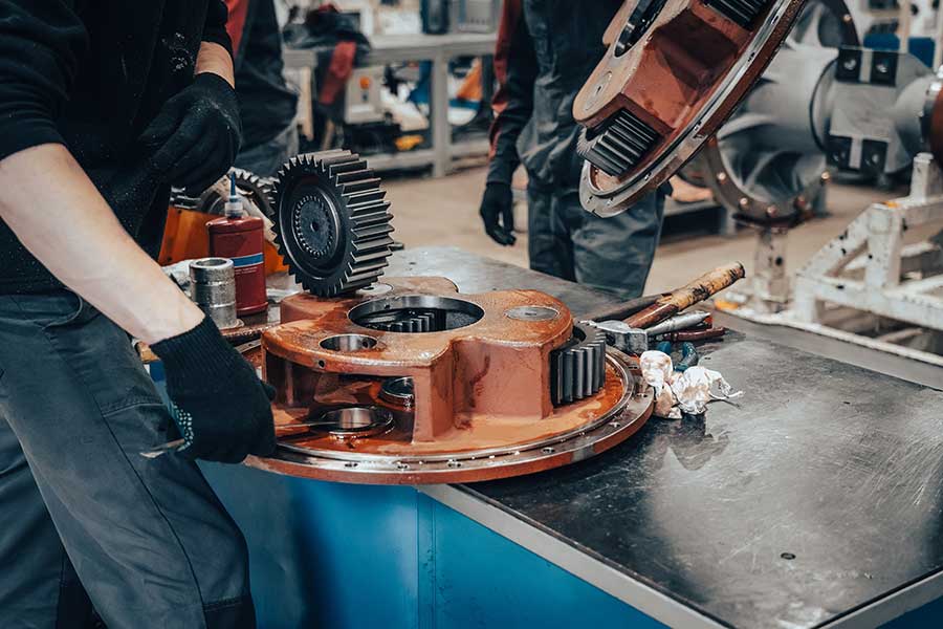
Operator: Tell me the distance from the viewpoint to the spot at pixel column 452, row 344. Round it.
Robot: About 263 centimetres.
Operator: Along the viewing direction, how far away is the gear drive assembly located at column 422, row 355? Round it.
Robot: I'd say 257 centimetres.
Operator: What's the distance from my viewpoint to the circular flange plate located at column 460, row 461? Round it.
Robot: The depth is 254 centimetres.
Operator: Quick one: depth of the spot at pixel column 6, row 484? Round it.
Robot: It's about 280 centimetres away.
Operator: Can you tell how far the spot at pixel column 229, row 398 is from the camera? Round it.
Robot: Close to 244 centimetres.
